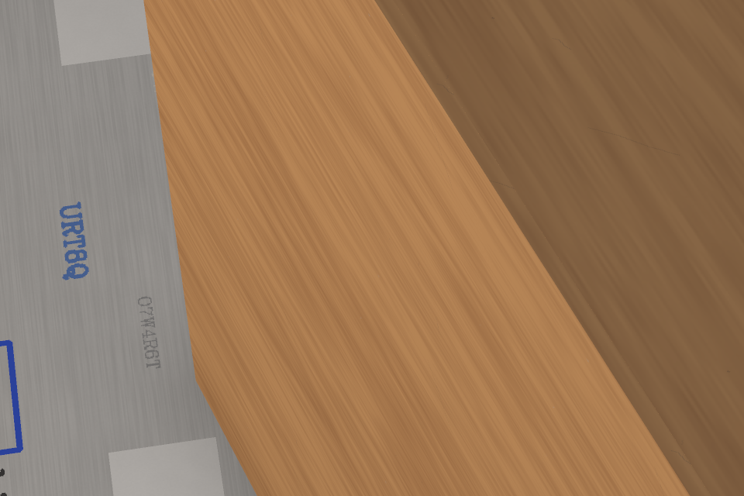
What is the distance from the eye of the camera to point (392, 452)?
0.831m

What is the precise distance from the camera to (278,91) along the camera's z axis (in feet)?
2.598

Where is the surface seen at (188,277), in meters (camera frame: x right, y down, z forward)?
(-0.069, 0.011, 1.040)

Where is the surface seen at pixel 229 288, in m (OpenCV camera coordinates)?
(-0.050, 0.014, 0.973)

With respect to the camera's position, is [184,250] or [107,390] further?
[107,390]

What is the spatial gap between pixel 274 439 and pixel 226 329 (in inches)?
1.72

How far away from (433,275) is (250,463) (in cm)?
37.2

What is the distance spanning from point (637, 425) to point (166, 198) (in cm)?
58.9

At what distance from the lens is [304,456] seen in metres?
0.962

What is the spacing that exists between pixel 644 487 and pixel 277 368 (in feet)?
1.143

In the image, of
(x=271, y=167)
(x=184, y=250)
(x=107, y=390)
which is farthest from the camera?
(x=107, y=390)

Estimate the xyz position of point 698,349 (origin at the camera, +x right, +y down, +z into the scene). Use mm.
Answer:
(71, 22, 605)

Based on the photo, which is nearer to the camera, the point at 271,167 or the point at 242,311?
the point at 271,167

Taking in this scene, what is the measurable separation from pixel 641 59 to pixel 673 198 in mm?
41

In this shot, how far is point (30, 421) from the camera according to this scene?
1.105 m

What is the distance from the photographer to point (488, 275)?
66.2 cm

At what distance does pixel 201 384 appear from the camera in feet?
3.622

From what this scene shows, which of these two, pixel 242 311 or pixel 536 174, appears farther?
pixel 242 311

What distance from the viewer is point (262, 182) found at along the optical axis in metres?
0.858

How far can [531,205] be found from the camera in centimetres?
62.8

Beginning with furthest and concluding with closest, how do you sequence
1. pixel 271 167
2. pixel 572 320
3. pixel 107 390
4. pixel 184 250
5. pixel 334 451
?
pixel 107 390
pixel 184 250
pixel 334 451
pixel 271 167
pixel 572 320

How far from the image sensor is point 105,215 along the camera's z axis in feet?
3.814

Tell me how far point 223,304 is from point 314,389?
0.102 metres
